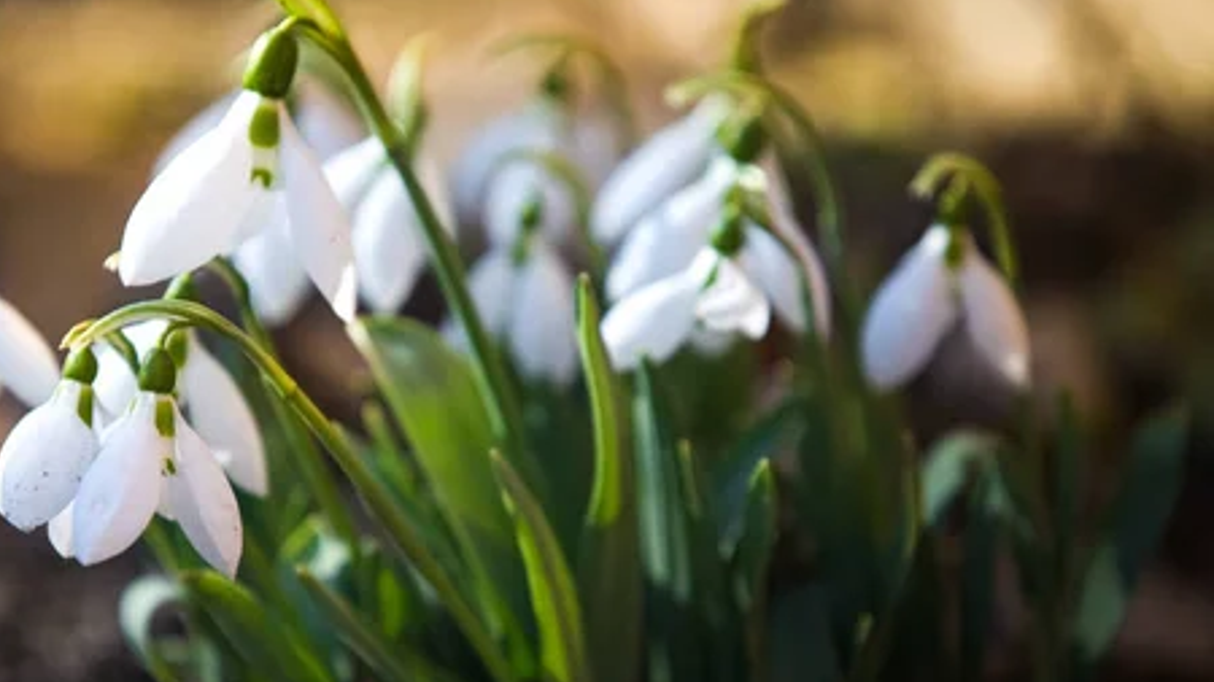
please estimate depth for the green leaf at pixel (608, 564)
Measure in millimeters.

286

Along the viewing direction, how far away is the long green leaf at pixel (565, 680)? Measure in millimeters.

282

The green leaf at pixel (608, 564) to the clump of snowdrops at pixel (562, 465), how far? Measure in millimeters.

24

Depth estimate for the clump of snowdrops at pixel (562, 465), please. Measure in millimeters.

307

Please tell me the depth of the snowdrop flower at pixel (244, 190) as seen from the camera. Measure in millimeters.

254

